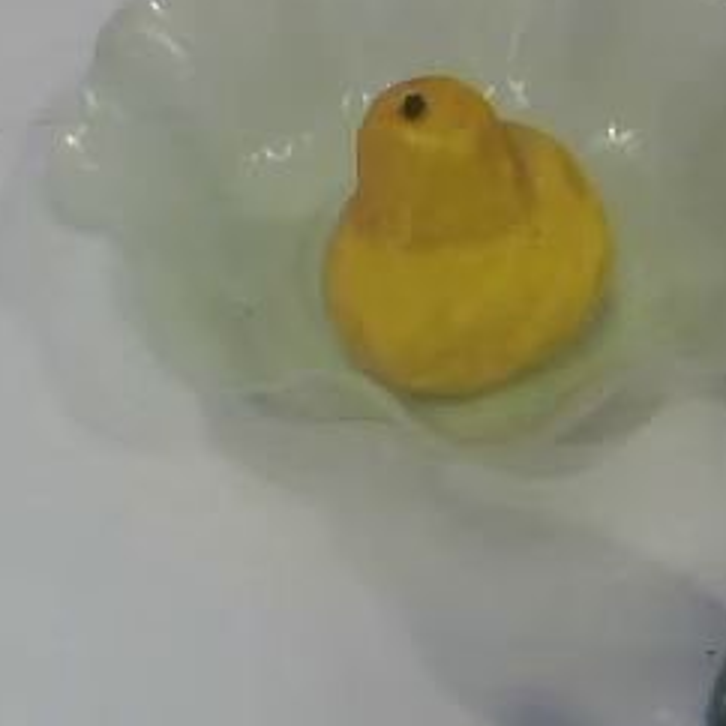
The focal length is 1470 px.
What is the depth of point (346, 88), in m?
0.459
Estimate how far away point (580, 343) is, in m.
0.399
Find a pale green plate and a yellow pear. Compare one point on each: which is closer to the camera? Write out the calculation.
Pale green plate: pixel (193, 52), depth ≈ 43.6 cm
Yellow pear: pixel (466, 247), depth ≈ 35.7 cm
Depths: 35.7 < 43.6
Answer: yellow pear
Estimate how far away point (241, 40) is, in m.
0.442
